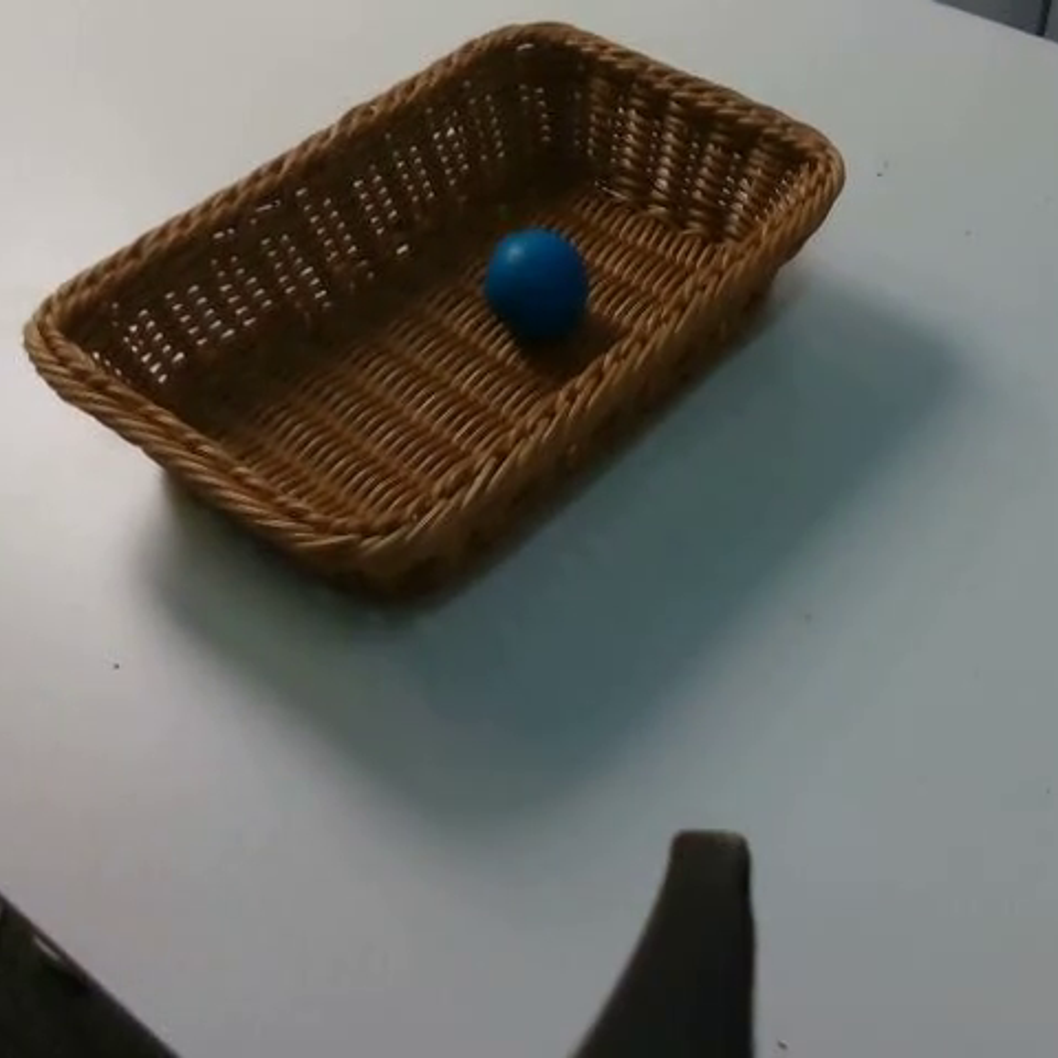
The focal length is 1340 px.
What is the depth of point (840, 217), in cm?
64.7
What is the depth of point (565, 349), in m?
0.567
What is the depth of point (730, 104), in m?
0.588
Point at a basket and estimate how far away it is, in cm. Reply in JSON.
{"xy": [296, 342], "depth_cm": 56.9}
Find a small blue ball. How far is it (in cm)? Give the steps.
Location: (536, 281)
Opposite edges: (535, 230), (535, 340)
Size in pixels = 340 - 230 = 110 px
Actual size: about 4.4 cm
Distance from the camera = focal length * actual size / size in pixels = 1340 * 4.4 / 110 = 53.6 cm
